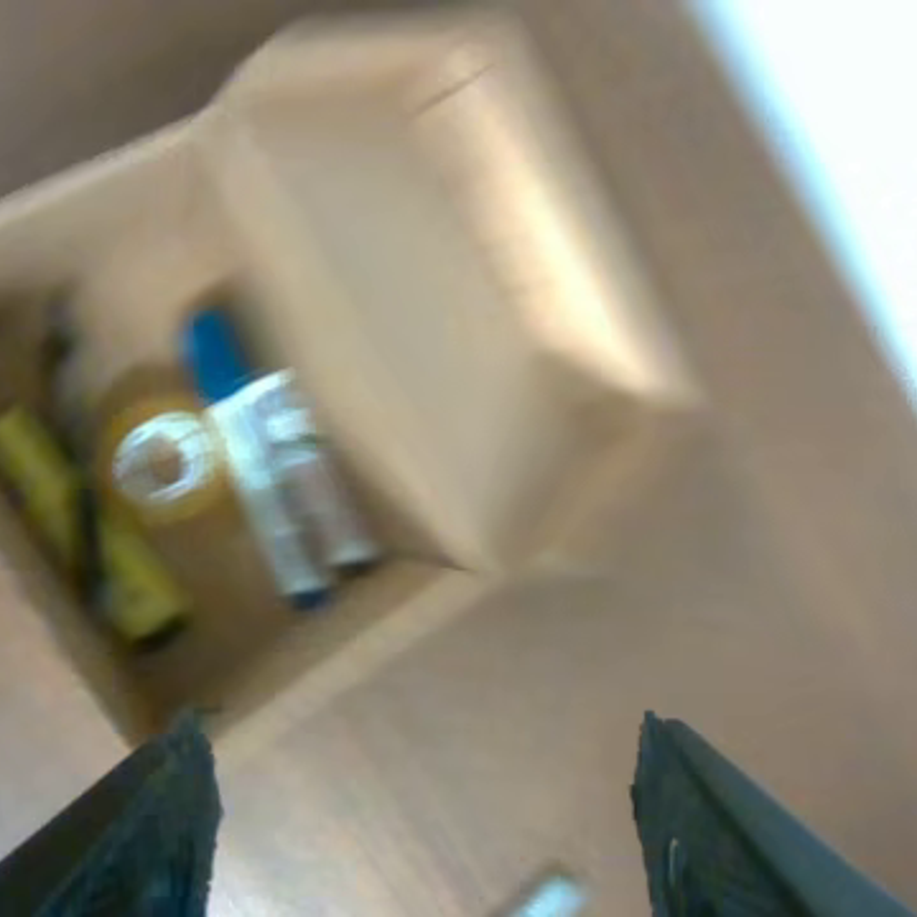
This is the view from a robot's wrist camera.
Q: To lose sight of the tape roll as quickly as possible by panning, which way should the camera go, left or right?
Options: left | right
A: right
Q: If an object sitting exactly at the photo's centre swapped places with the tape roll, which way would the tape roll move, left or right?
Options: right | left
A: right
